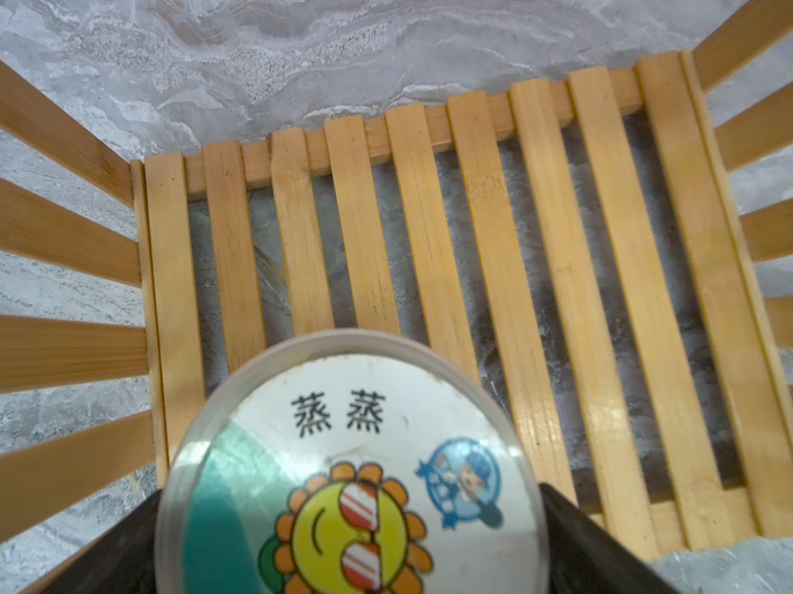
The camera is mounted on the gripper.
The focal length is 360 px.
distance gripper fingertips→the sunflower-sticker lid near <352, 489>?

Approximately 29 mm.

